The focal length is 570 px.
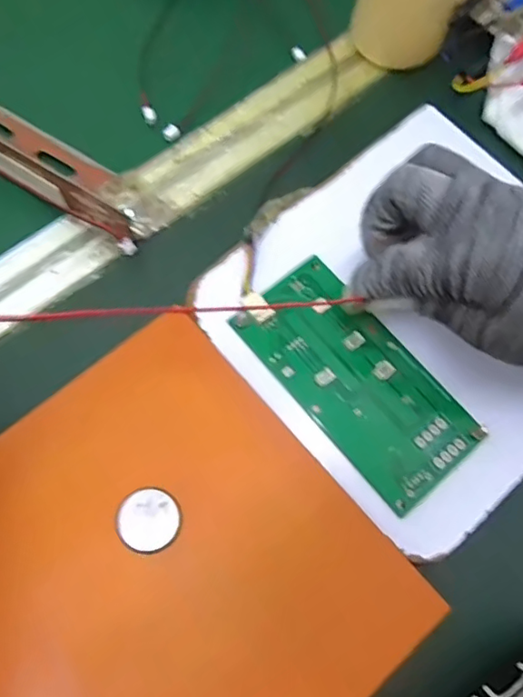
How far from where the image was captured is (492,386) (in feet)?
1.00

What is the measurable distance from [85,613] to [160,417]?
97 millimetres

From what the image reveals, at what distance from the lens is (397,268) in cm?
25.6

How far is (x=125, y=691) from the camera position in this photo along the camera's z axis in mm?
254

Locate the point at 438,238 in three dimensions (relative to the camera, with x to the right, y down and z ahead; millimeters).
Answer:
(76, -47, 246)

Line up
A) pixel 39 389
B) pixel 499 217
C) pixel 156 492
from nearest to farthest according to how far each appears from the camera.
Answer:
pixel 499 217 → pixel 156 492 → pixel 39 389

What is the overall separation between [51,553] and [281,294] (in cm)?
17.4

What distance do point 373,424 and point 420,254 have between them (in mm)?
93

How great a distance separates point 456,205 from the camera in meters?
0.25

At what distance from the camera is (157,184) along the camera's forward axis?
1.174ft

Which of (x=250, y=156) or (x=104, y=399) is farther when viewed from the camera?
(x=250, y=156)

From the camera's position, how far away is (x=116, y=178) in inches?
13.94

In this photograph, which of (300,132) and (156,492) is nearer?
(156,492)

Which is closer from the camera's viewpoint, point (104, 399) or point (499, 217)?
point (499, 217)

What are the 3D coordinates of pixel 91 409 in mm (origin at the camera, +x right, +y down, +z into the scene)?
(-88, 31, 291)

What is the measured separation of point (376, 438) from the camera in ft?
0.96

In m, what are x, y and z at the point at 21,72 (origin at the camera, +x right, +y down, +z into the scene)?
(-0.221, -0.254, 0.516)

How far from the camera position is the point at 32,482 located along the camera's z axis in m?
0.27

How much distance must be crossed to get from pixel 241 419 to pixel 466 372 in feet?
0.40

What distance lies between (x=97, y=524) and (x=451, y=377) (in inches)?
7.74

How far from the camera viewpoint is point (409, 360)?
1.009 feet

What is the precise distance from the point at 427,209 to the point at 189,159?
178 mm

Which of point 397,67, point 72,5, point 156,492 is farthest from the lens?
point 72,5
